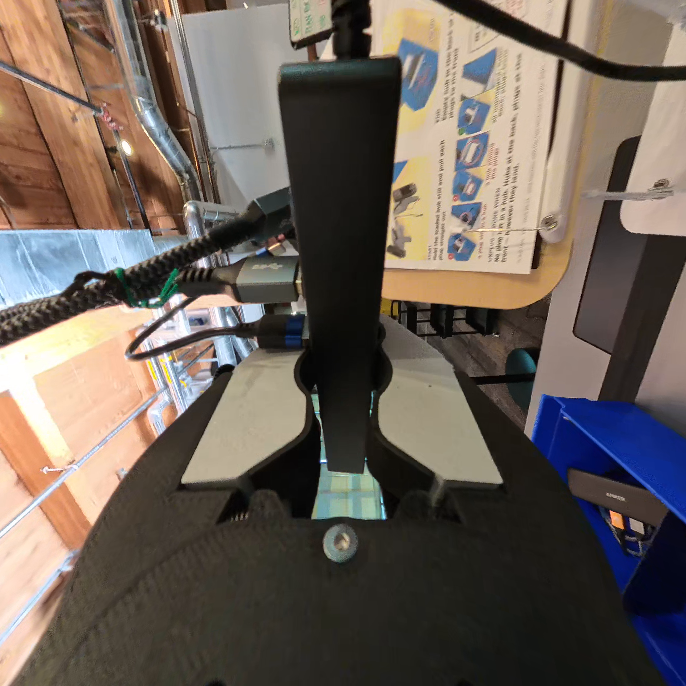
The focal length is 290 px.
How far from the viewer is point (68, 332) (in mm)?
1829

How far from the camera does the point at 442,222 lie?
30.9 cm

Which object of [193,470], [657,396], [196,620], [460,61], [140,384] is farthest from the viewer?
[140,384]

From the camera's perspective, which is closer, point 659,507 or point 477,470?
point 477,470

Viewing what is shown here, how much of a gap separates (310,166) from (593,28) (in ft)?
0.913

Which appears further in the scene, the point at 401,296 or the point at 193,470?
the point at 401,296

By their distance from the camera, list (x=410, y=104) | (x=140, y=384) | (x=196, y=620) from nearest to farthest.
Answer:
(x=196, y=620), (x=410, y=104), (x=140, y=384)

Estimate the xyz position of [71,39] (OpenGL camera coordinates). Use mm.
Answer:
(-2455, 2740, -2601)

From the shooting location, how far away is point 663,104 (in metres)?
0.299

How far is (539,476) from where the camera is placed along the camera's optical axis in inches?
2.47

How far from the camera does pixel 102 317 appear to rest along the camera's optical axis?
209.1cm

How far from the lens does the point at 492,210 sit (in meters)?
0.270

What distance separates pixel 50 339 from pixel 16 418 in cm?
58.5

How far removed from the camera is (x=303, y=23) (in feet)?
3.472

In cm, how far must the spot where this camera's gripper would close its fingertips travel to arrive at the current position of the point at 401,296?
25.2

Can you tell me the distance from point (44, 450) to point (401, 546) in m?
2.814

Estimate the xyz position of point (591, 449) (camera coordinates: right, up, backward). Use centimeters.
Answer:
(33.9, -14.5, -39.3)

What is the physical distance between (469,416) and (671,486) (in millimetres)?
308

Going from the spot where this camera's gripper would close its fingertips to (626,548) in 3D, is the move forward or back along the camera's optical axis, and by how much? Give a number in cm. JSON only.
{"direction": "forward", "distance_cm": 21.6}

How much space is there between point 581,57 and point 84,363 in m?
3.401

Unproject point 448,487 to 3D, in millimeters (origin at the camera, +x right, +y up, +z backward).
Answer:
(22, -31, -61)

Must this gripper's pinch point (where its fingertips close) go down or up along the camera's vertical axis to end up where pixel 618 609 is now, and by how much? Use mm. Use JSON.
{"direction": "down", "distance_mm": 52}

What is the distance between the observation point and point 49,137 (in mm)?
2292

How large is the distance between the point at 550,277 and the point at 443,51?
23.1 cm

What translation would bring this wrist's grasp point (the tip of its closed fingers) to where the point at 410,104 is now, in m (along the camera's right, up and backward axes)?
(0.070, 0.238, -0.158)

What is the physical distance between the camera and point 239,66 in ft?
11.731

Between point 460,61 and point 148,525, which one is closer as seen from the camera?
point 148,525
